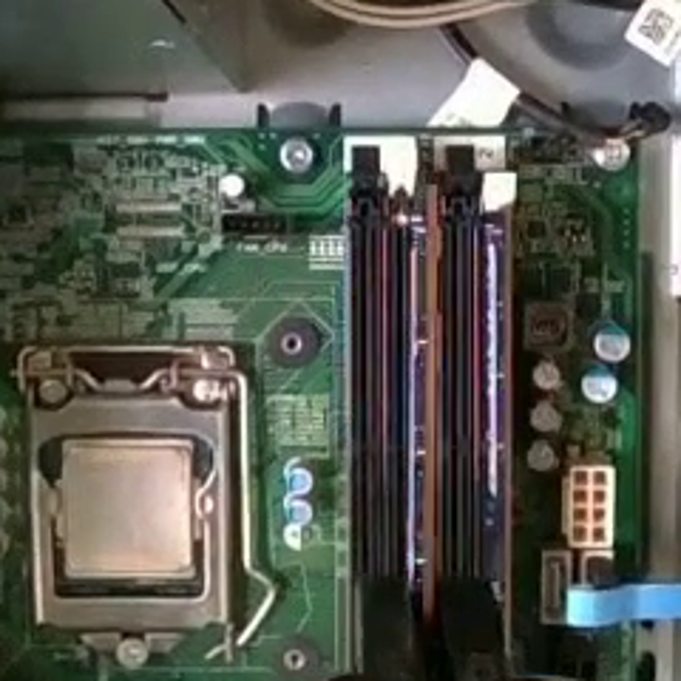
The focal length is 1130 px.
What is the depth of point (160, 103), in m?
0.265
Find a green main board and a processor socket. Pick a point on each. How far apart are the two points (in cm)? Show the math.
Green main board: at (97, 242), depth ≈ 26.1 cm
Processor socket: at (137, 427), depth ≈ 25.9 cm
Gap in the image plane ≈ 4.4 cm
Depth gap = 26.1 - 25.9 = 0.2 cm
Distance = √(gap in the image plane² + depth gap²) = √(4.4² + 0.2²) = 4.4 cm
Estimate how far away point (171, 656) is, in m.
0.265
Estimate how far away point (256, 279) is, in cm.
26.1
